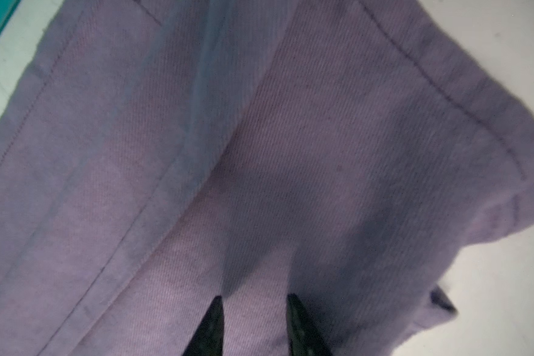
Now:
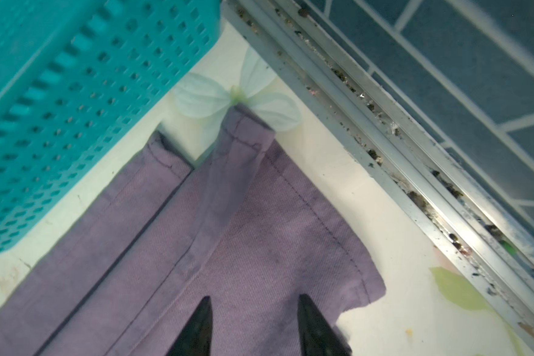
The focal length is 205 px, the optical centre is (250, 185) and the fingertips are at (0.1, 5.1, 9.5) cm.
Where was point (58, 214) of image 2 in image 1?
out of view
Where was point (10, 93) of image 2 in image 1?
out of view
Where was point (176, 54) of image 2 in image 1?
out of view
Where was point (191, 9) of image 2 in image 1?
out of view
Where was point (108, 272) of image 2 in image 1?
[60, 197]
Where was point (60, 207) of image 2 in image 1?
out of view
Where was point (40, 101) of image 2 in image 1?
out of view
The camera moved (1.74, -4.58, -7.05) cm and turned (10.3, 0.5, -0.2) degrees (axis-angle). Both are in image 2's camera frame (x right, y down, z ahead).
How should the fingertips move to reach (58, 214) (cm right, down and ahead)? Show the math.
Match in image 1: out of view, so can't triangulate
Depth by eye ≈ 19.4 cm
Right of the camera ≈ -18.2 cm
Down from the camera ≈ 2.5 cm
From the fingertips = (right, down, depth) − fingertips = (-18.2, 2.5, 19.4) − (0.1, 5.1, 9.5) = (-18.3, -2.6, 9.9) cm
If I closed now, would that point be between the fingertips? no
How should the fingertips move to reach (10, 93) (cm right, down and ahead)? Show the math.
Match in image 1: out of view, so can't triangulate
Depth by eye ≈ 7.8 cm
Right of the camera ≈ -9.1 cm
Down from the camera ≈ -3.3 cm
From the fingertips = (right, down, depth) − fingertips = (-9.1, -3.3, 7.8) − (0.1, 5.1, 9.5) = (-9.2, -8.4, -1.7) cm
If I closed now, would that point be between the fingertips? no
